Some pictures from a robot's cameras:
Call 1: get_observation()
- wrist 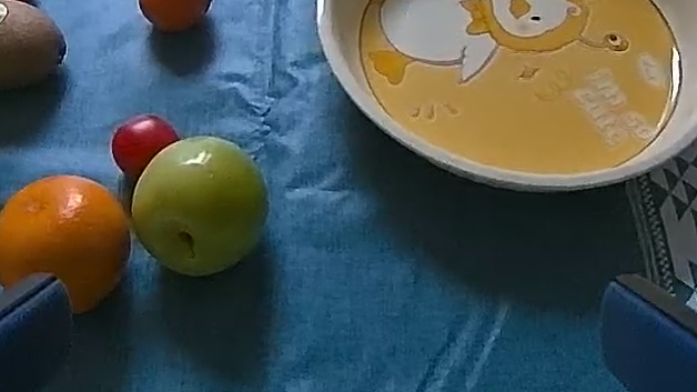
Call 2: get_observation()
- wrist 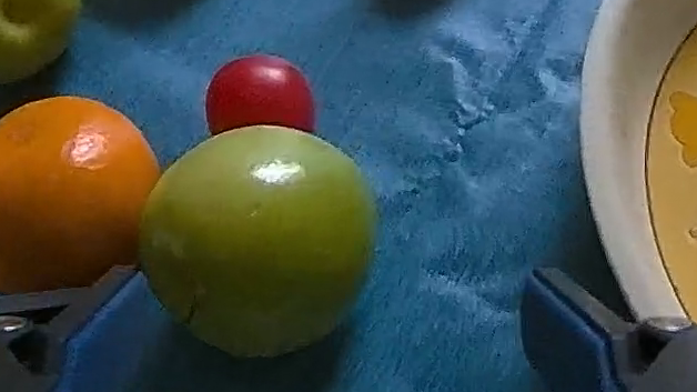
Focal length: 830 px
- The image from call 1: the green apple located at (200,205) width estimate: 2.2 in
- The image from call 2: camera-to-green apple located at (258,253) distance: 6.9 in
